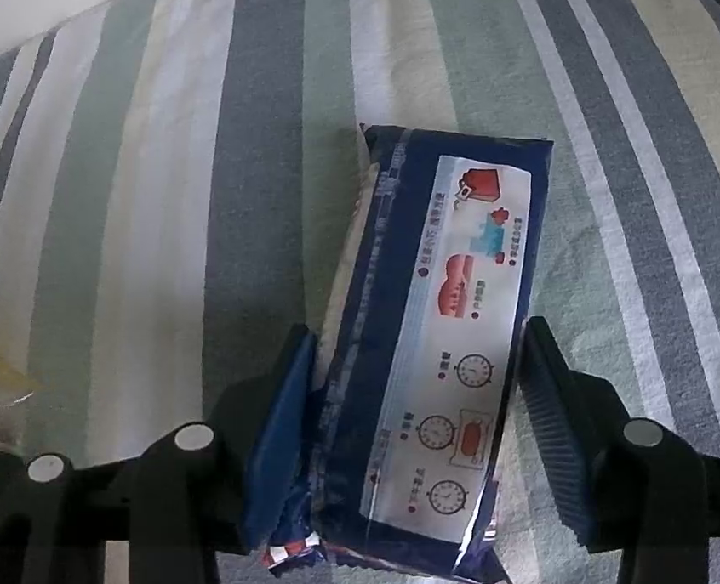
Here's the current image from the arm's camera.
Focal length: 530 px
| nearer the camera, the spot at pixel (177, 165) or the spot at pixel (505, 534) | the spot at pixel (505, 534) |
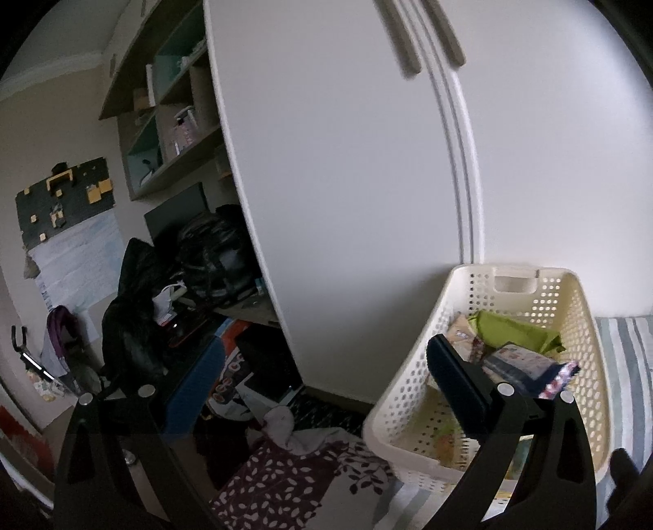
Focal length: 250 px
| nearer the camera, the spot at pixel (349, 135) or the spot at pixel (378, 353) | the spot at pixel (349, 135) |
